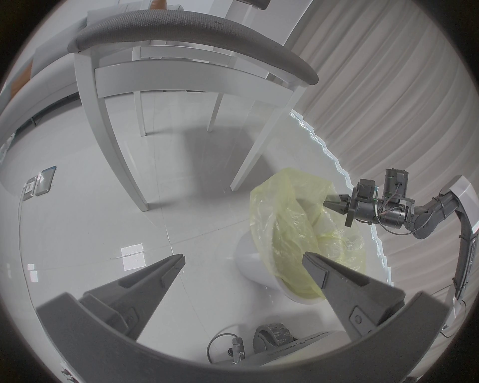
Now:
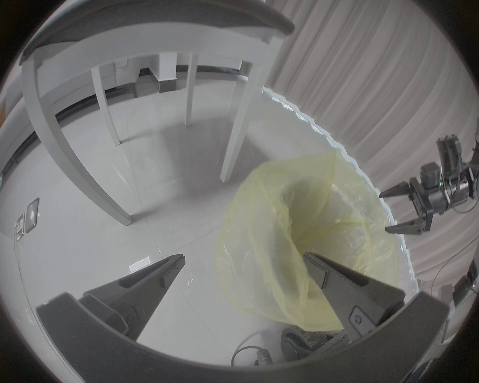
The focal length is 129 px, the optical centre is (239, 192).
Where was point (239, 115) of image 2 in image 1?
[258, 141]
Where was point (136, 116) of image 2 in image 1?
[162, 110]
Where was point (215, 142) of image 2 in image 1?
[231, 152]
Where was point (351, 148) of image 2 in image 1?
[356, 177]
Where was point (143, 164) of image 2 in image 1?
[165, 160]
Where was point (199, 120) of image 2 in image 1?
[220, 127]
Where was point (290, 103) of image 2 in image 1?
[306, 123]
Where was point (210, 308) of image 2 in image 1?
[202, 294]
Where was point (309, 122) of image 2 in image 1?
[321, 145]
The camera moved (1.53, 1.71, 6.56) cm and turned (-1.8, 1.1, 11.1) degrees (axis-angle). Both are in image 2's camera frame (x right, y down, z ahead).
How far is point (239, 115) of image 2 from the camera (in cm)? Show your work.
In image 1: (258, 141)
Lens distortion: too large to triangulate
Depth by eye ~ 25.6 cm
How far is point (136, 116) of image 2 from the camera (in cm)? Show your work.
In image 1: (162, 110)
Lens distortion: too large to triangulate
Depth by eye ~ 51.3 cm
